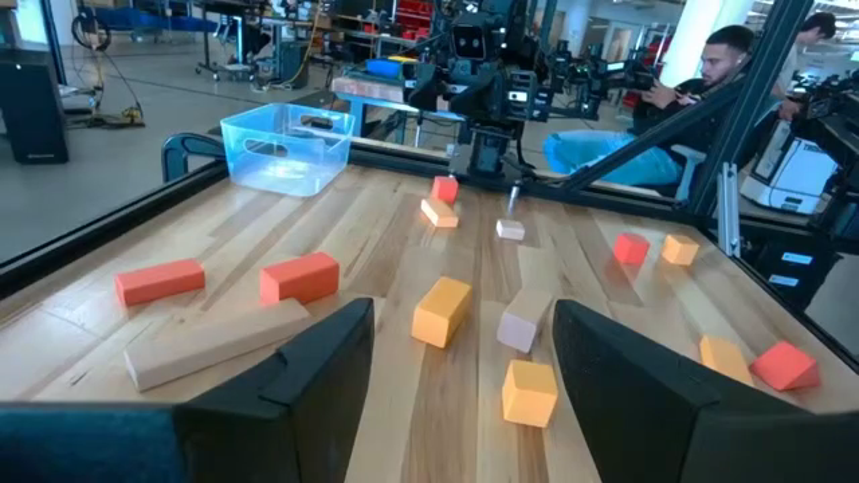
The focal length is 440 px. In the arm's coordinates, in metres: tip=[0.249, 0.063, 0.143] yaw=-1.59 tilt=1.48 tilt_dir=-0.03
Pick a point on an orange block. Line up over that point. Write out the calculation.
Orange block: at (163, 281)
Spot straight below the gripper: below the image
Offset right in the image ≈ -0.214 m
Offset up in the image ≈ 0.215 m
Image right, in the arm's axes = (cos(yaw), sin(yaw)) = (cos(-1.59), sin(-1.59)) = (-0.019, -1.000)
Image up, in the arm's axes = (-sin(yaw), cos(yaw)) = (1.000, -0.019)
Move = offset right · image right + offset up · image up = -0.214 · (-0.019, -1.000) + 0.215 · (1.000, -0.019) = (0.219, 0.210) m
Goal = tip + move = (0.249, 0.063) + (0.219, 0.210) = (0.468, 0.273) m
Length of the move = √(0.219² + 0.210²) = 0.303 m
Already lined up (within 0.02 m)? 0.303 ≥ 0.02, so no
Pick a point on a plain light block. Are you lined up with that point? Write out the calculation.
Plain light block: at (526, 310)
Spot straight below the gripper: below the image
Offset right in the image ≈ 0.088 m
Offset up in the image ≈ 0.220 m
Image right, in the arm's axes = (cos(yaw), sin(yaw)) = (cos(-1.59), sin(-1.59)) = (-0.019, -1.000)
Image up, in the arm's axes = (-sin(yaw), cos(yaw)) = (1.000, -0.019)
Move = offset right · image right + offset up · image up = 0.088 · (-0.019, -1.000) + 0.220 · (1.000, -0.019) = (0.218, -0.092) m
Goal = tip + move = (0.249, 0.063) + (0.218, -0.092) = (0.467, -0.029) m
Length of the move = √(0.218² + (-0.092)²) = 0.237 m
Lined up (within 0.02 m)? 0.237 ≥ 0.02, so no
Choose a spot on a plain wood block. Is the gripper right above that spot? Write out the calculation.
Plain wood block: at (163, 360)
Spot straight below the gripper: below the image
Offset right in the image ≈ -0.168 m
Offset up in the image ≈ 0.131 m
Image right, in the arm's axes = (cos(yaw), sin(yaw)) = (cos(-1.59), sin(-1.59)) = (-0.019, -1.000)
Image up, in the arm's axes = (-sin(yaw), cos(yaw)) = (1.000, -0.019)
Move = offset right · image right + offset up · image up = -0.168 · (-0.019, -1.000) + 0.131 · (1.000, -0.019) = (0.134, 0.166) m
Goal = tip + move = (0.249, 0.063) + (0.134, 0.166) = (0.383, 0.229) m
Length of the move = √(0.134² + 0.166²) = 0.213 m
Lined up (within 0.02 m)? 0.213 ≥ 0.02, so no
